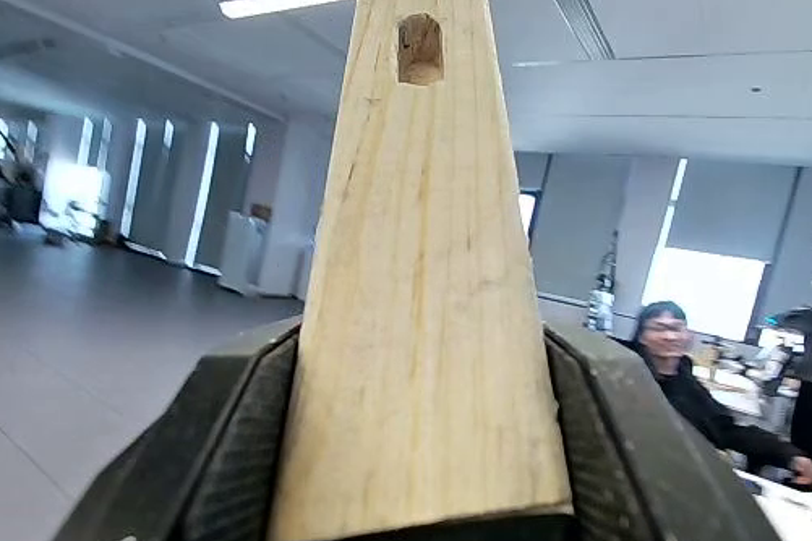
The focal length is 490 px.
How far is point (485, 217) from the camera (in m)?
0.092
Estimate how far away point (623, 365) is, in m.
0.069
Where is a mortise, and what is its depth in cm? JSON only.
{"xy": [422, 68], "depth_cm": 11.7}
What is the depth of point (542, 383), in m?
0.075
